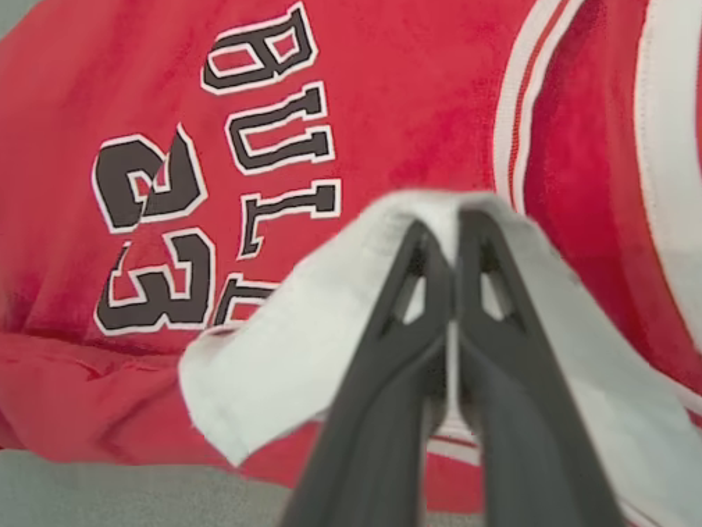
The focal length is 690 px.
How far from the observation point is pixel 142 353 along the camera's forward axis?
309 millimetres

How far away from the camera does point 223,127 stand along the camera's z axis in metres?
0.276

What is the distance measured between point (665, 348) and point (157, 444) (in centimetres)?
21.3

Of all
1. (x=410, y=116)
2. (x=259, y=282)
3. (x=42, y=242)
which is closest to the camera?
(x=410, y=116)

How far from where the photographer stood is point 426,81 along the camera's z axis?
214 mm

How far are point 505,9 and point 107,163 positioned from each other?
8.25 inches

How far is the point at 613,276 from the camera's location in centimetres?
17.6

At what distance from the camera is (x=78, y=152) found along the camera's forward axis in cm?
34.7

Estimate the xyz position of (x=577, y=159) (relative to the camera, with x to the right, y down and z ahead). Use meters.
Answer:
(0.062, -0.029, 0.183)

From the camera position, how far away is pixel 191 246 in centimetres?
28.9

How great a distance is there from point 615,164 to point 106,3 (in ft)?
0.855

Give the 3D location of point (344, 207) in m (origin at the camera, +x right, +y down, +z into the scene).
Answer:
(-0.003, -0.019, 0.236)

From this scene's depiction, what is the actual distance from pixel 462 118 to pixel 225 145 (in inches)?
4.28

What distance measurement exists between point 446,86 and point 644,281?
8.5 cm

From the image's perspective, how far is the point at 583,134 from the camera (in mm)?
181

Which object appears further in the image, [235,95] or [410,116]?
[235,95]

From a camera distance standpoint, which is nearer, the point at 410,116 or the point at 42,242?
the point at 410,116

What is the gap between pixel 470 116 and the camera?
20.4cm

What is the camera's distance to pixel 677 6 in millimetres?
159

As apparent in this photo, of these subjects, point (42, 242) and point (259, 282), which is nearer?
point (259, 282)

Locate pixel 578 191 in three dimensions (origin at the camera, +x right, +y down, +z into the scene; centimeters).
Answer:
(6.2, -2.0, 18.2)

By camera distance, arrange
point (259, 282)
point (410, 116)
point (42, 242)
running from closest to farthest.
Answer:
point (410, 116) < point (259, 282) < point (42, 242)

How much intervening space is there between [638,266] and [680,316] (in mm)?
16
